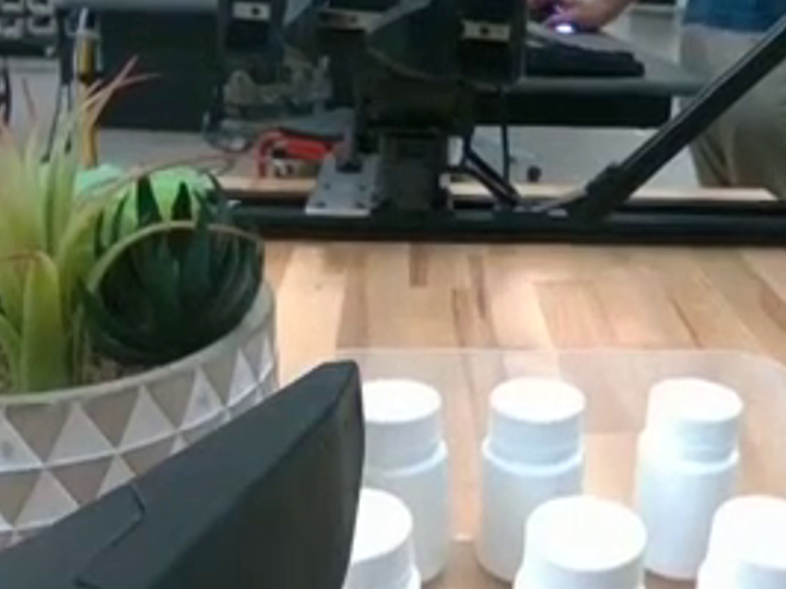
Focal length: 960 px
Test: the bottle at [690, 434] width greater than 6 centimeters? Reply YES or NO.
NO
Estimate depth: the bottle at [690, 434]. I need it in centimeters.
Roughly 37.2 centimeters
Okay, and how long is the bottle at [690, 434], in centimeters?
Roughly 8.0 centimeters
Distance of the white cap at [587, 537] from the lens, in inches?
Roughly 11.7 inches
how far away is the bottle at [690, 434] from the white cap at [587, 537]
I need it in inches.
Roughly 3.5 inches
